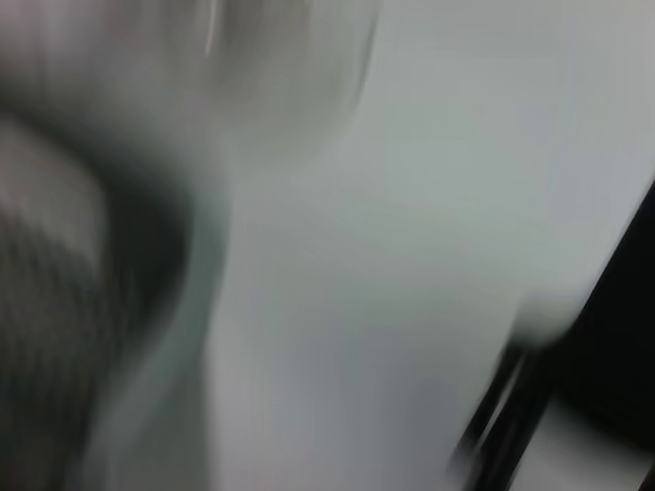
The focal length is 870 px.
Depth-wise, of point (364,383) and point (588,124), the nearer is point (364,383).
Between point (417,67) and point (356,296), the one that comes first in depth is point (356,296).
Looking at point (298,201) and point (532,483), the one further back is point (298,201).
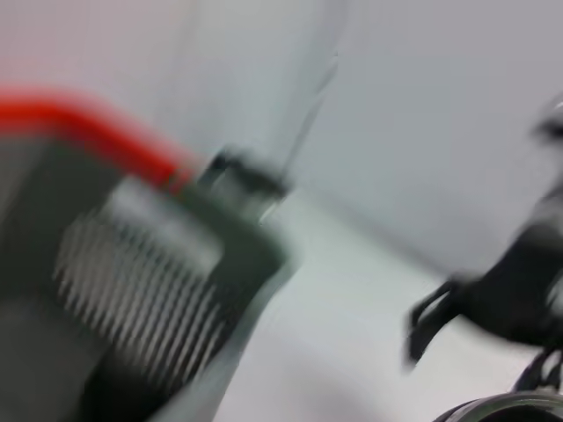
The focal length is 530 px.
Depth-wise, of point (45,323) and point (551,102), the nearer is point (45,323).
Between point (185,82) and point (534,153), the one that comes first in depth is point (185,82).
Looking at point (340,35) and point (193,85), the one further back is point (340,35).
